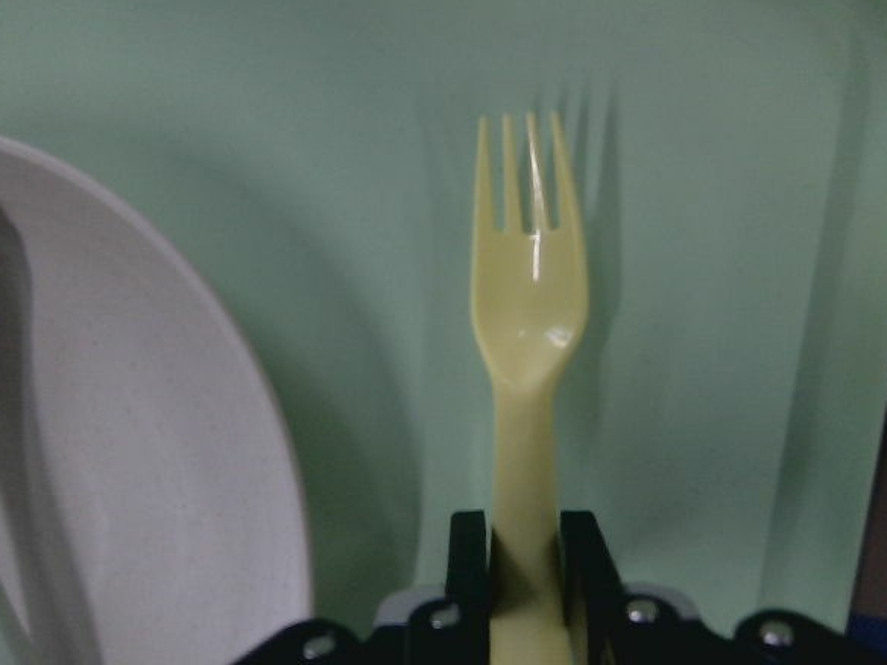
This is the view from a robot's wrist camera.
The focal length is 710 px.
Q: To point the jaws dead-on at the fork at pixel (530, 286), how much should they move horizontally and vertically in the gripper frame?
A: right: 0.2 cm / up: 6.1 cm
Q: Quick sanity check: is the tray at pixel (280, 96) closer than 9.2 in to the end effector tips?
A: yes
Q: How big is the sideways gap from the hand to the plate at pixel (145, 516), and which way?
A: left: 9.2 cm
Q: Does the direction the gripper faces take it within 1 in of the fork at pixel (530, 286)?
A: no
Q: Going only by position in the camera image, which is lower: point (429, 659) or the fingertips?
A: point (429, 659)
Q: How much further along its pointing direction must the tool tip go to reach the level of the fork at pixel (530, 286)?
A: 0.6 cm
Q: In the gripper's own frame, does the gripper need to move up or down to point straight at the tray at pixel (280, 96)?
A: up
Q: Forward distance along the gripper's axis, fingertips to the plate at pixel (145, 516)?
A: 1.2 cm
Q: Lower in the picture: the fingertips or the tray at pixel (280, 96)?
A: the fingertips
